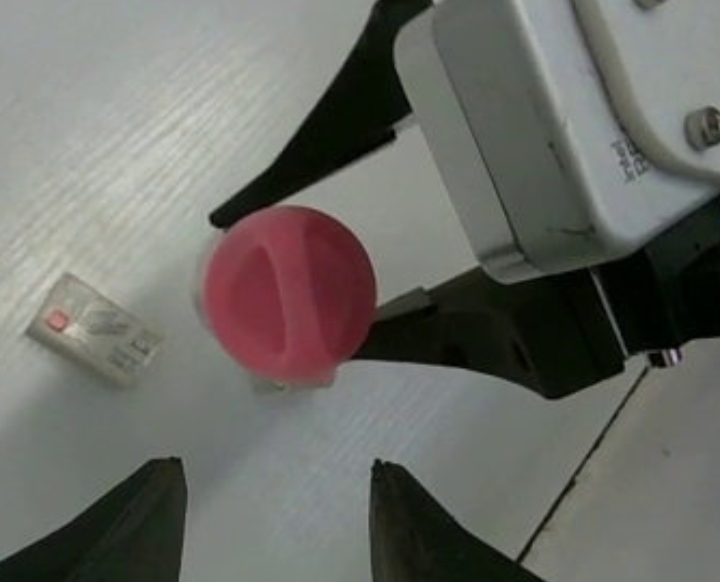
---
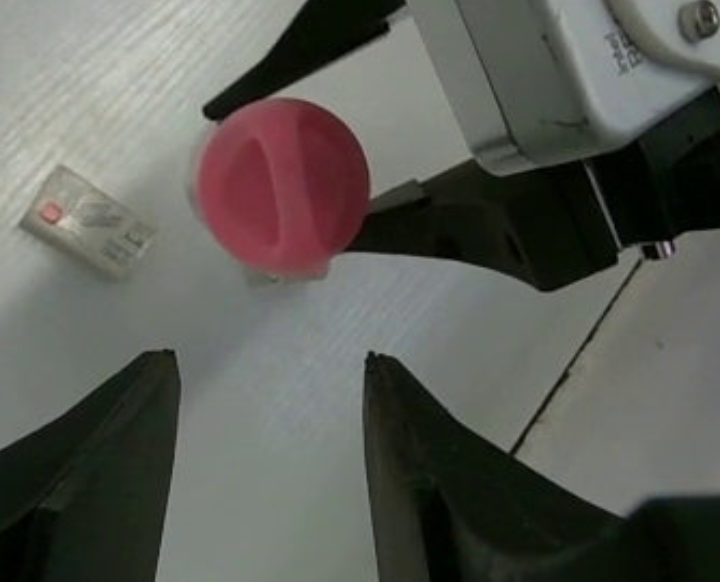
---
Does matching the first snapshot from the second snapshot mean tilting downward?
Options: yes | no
no
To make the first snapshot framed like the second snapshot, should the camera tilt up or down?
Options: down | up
down
